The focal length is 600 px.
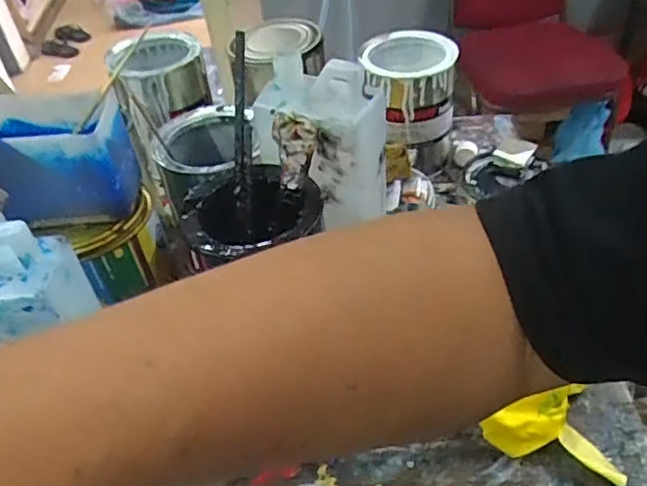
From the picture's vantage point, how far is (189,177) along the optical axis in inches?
20.04

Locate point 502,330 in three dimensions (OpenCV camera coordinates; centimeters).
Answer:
(6.9, 3.3, 22.9)

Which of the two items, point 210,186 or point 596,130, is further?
point 596,130

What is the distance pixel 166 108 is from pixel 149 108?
0.060ft

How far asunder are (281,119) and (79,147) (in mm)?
140

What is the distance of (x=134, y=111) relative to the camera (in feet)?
2.154

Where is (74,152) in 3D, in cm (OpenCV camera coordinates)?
(-16.8, -6.1, 40.2)

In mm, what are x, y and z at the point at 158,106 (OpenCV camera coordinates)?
(-179, -147, 646)

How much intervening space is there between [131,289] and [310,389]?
1.027ft

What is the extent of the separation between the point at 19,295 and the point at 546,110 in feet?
5.704

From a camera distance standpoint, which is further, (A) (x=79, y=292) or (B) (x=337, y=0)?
(B) (x=337, y=0)

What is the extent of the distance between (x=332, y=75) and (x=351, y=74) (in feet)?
0.054

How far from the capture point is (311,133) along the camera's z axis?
0.447 metres

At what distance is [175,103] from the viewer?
68.1 centimetres

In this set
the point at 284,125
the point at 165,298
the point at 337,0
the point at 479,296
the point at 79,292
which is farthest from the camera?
the point at 337,0

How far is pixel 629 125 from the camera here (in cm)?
206.9

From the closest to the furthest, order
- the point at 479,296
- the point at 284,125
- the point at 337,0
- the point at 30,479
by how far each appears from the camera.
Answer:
the point at 30,479 → the point at 479,296 → the point at 284,125 → the point at 337,0

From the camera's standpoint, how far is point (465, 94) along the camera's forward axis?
1.935 metres

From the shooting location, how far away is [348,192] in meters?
0.484

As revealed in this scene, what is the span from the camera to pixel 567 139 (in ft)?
6.424

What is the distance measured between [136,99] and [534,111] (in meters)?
1.429

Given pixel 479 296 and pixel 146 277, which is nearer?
pixel 479 296

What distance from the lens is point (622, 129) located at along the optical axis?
6.801ft
